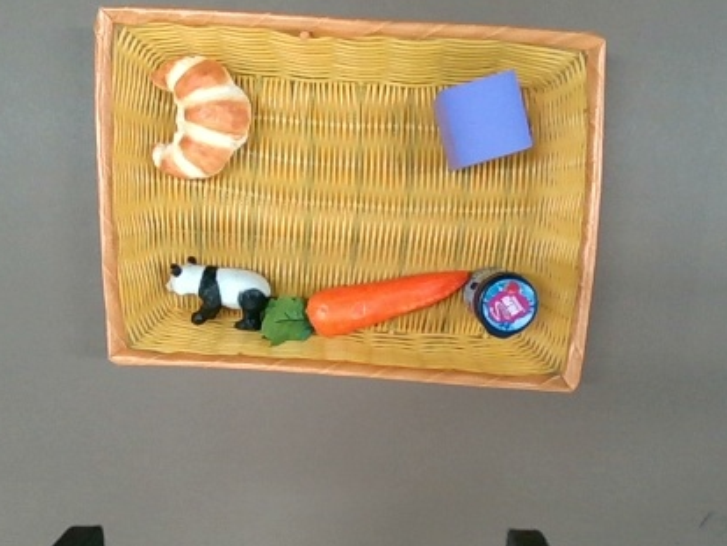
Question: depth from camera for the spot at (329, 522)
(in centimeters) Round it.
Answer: 64

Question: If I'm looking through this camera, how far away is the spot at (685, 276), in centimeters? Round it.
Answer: 62

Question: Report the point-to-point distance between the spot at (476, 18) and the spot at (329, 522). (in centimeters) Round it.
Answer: 48

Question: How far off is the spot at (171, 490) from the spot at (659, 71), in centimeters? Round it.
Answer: 58

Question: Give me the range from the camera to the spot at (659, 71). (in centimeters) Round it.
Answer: 60

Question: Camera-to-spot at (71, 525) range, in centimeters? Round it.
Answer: 64

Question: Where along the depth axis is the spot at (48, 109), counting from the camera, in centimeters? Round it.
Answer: 60

